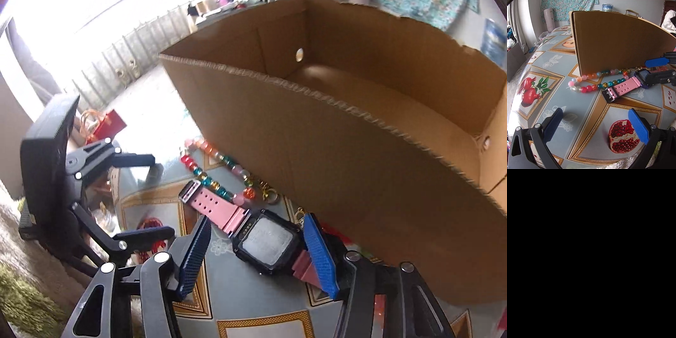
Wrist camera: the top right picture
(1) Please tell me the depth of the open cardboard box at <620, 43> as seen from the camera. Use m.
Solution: 0.109 meters
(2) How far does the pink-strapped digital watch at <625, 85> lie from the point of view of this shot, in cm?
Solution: 12.8 centimeters
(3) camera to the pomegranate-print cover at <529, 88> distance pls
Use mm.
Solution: 138 millimeters
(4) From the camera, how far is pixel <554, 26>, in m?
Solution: 1.327 meters
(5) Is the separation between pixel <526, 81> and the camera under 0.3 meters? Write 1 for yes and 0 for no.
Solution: 1
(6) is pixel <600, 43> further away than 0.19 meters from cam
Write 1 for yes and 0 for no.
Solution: 0
